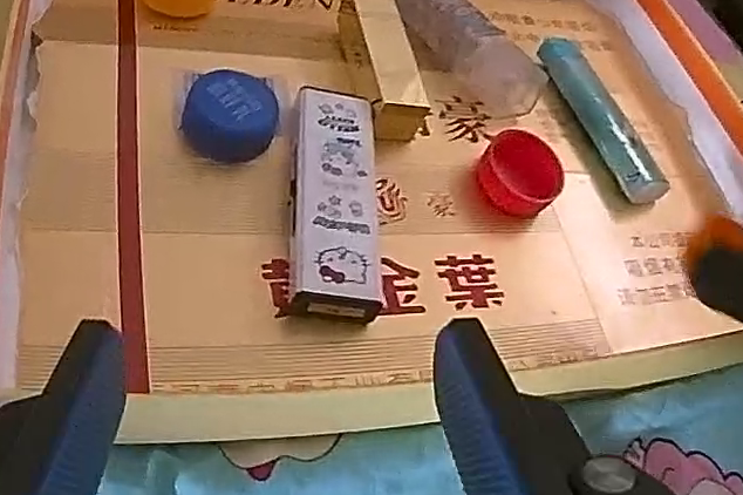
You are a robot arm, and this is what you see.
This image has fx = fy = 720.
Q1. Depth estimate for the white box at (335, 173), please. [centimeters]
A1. Approximately 22 cm.

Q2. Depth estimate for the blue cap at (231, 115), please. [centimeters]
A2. Approximately 22 cm.

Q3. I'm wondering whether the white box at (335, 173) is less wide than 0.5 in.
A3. No.

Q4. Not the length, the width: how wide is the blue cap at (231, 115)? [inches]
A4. Approximately 1 in.

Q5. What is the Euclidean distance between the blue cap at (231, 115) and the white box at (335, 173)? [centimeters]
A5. Approximately 4 cm.

